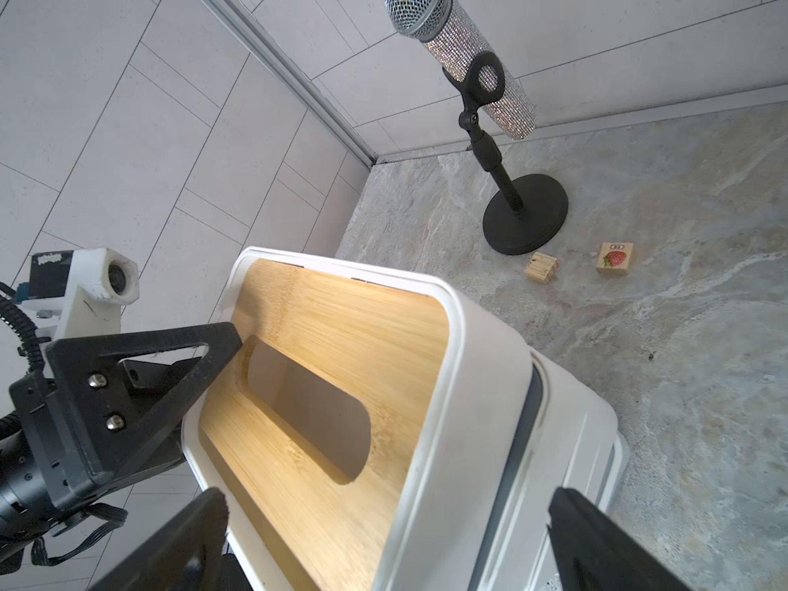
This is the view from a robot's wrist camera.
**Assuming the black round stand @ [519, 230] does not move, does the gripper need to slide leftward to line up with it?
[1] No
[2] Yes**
1

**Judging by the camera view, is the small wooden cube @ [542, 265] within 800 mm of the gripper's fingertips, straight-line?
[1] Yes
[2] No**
1

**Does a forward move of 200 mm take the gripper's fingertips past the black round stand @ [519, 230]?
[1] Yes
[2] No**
2

